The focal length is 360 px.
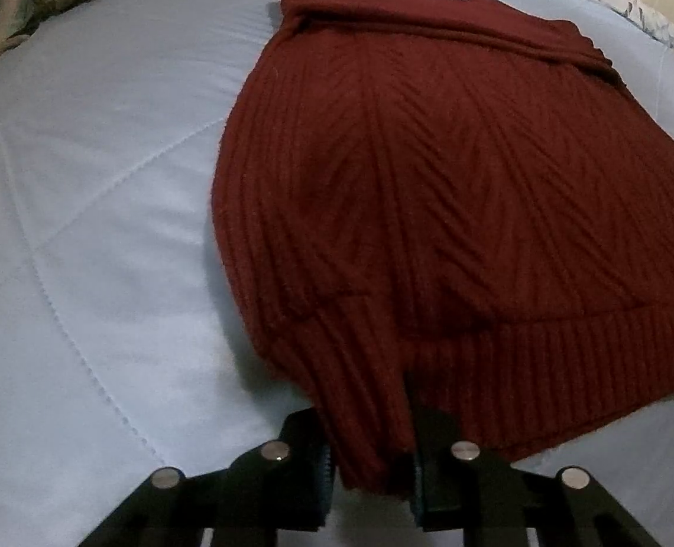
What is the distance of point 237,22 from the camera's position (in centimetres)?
31.9

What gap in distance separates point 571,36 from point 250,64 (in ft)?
1.314

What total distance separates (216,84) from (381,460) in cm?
26.7

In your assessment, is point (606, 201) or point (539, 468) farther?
point (606, 201)

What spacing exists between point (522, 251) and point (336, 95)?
14.5cm

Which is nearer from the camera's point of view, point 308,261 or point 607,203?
point 308,261

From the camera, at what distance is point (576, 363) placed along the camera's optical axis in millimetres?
125

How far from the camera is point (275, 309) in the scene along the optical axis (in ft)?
0.414

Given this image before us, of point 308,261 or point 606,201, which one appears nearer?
point 308,261

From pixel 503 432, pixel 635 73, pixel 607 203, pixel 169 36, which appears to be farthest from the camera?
pixel 635 73

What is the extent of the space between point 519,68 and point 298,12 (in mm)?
210

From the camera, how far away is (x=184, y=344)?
0.460 feet

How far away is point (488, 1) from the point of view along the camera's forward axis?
37.7 cm

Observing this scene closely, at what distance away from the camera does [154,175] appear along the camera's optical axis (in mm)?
188

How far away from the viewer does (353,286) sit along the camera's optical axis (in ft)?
0.422

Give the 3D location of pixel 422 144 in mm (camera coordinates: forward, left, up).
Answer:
(186, -45, 71)

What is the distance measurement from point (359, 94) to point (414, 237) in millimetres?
117

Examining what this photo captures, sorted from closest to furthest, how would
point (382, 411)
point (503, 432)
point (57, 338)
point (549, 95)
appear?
point (382, 411) → point (503, 432) → point (57, 338) → point (549, 95)

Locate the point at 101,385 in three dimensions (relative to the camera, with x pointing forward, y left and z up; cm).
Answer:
(12.8, 10.3, -4.7)

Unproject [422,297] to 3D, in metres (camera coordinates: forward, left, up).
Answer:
(0.137, -0.033, -0.009)

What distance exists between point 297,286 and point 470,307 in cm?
6.6

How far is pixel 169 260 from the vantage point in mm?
159

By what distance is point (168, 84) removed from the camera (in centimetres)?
24.4
